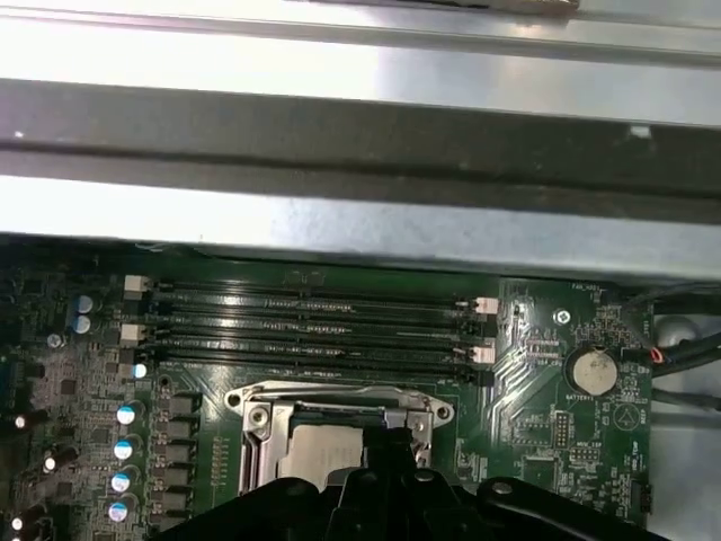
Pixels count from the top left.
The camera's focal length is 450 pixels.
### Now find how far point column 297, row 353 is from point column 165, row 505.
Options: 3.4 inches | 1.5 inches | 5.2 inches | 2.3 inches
3.4 inches

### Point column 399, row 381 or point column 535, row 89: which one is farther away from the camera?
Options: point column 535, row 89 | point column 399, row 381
point column 535, row 89

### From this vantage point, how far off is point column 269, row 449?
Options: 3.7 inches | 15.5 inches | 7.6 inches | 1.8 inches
7.6 inches

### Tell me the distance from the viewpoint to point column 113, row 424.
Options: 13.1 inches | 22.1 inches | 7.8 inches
7.8 inches

